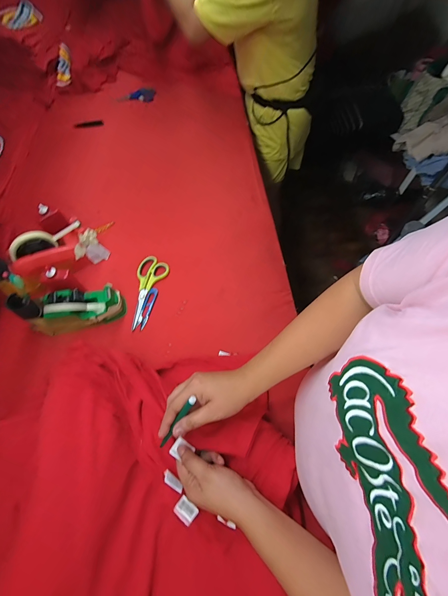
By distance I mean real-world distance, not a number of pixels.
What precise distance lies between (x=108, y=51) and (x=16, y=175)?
0.614 m

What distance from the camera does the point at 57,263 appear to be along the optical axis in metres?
0.633

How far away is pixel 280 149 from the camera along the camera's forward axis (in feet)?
3.487

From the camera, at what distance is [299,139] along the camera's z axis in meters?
1.085

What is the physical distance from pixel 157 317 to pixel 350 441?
1.561 feet

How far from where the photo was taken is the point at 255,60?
0.856 m

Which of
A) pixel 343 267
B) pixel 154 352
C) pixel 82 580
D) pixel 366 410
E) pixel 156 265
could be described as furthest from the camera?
pixel 343 267

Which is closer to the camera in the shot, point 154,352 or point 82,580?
point 82,580

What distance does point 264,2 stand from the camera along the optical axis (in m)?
0.713

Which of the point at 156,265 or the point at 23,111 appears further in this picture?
the point at 23,111

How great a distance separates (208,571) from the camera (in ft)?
1.359

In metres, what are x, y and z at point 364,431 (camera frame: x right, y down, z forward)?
(0.119, 0.113, 0.231)

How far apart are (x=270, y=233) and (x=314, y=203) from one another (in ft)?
4.068

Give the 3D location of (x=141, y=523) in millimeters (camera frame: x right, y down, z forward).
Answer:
(-131, 359, 433)

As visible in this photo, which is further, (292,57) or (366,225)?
(366,225)

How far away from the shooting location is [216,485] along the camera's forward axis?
38.1cm

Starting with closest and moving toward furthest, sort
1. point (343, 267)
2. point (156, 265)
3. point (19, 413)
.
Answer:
point (19, 413)
point (156, 265)
point (343, 267)

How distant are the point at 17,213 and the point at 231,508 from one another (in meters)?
0.864

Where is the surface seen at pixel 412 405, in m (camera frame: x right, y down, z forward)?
(0.135, 0.077, 0.195)

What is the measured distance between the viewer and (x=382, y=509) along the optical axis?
0.220m

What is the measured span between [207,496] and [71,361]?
31.0 cm

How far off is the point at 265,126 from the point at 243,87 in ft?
0.493

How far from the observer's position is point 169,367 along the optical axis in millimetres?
566
